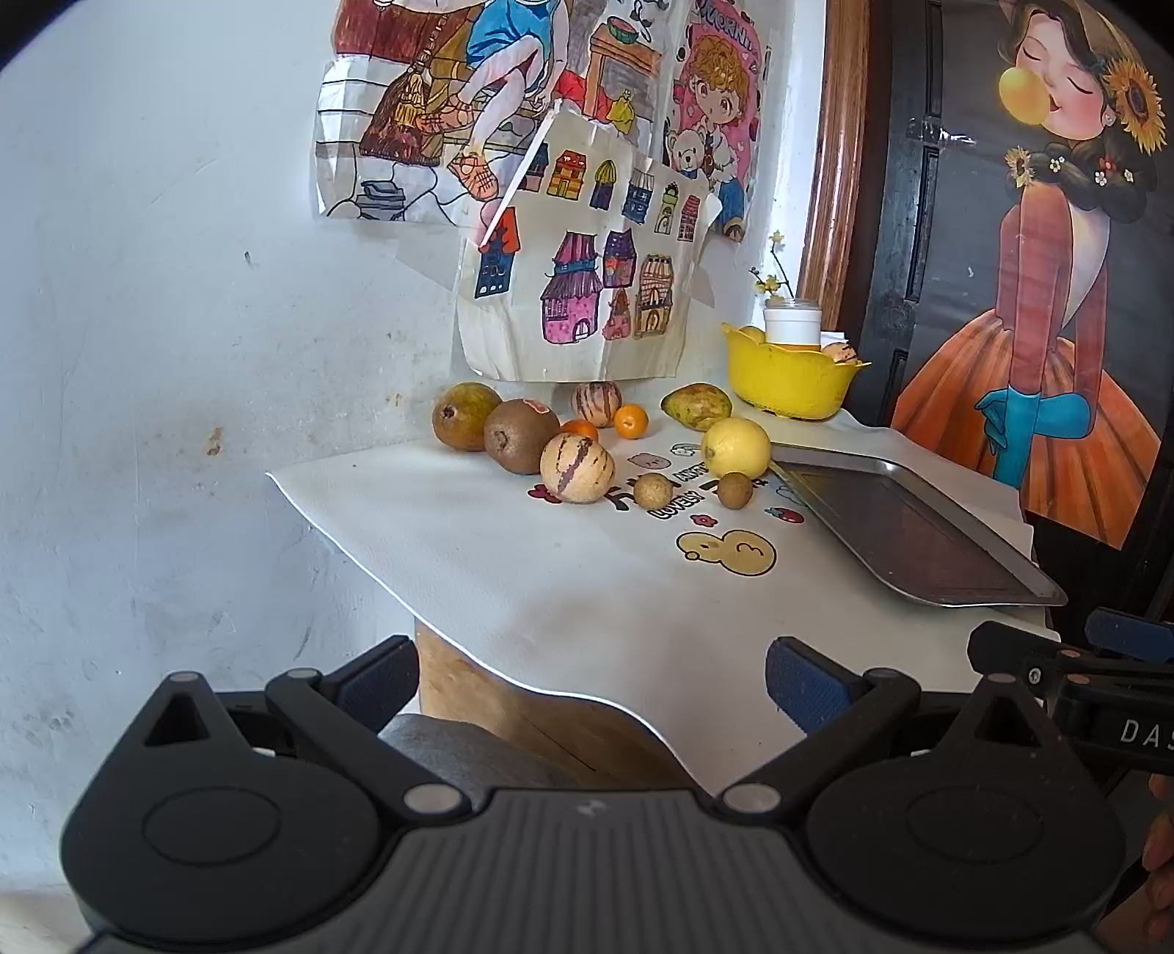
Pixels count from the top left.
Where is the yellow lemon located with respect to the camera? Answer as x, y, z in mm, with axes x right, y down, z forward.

[116, -49, 423]

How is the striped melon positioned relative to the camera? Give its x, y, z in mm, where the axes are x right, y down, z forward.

[-8, -26, 339]

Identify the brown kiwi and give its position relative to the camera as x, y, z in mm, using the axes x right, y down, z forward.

[-49, -51, 369]

